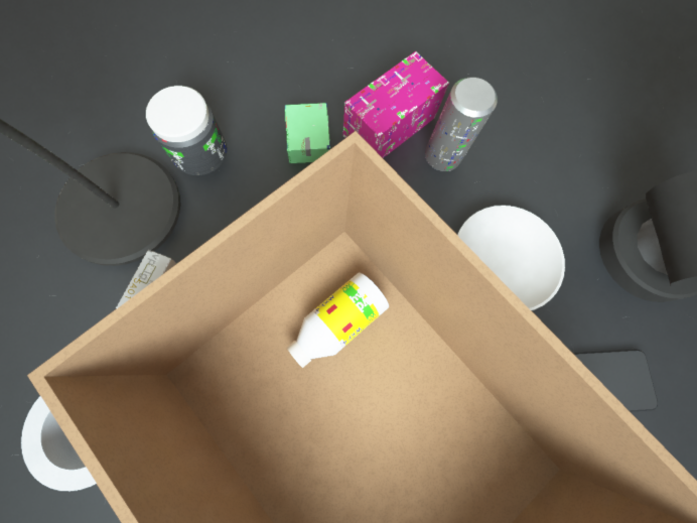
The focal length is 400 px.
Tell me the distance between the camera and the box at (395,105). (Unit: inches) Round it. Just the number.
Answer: 20
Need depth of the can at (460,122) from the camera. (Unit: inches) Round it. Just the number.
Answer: 18
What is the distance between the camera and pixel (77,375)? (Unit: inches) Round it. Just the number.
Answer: 12
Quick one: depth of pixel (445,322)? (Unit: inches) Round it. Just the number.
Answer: 18
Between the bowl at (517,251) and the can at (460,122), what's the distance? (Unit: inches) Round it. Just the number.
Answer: 8
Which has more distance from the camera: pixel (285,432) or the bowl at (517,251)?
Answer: bowl at (517,251)
